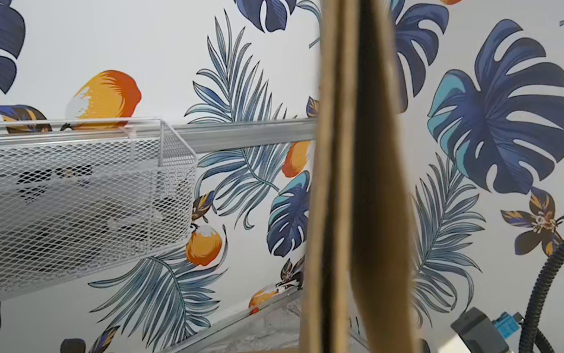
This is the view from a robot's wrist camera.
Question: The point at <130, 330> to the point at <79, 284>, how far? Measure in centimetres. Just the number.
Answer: 12.9

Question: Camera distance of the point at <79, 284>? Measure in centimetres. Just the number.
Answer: 57.2

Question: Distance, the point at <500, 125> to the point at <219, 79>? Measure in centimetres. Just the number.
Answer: 46.5

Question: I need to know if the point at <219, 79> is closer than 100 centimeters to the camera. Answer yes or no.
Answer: yes

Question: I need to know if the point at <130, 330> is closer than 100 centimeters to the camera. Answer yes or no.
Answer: yes

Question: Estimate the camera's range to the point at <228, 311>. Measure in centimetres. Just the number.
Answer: 81.0

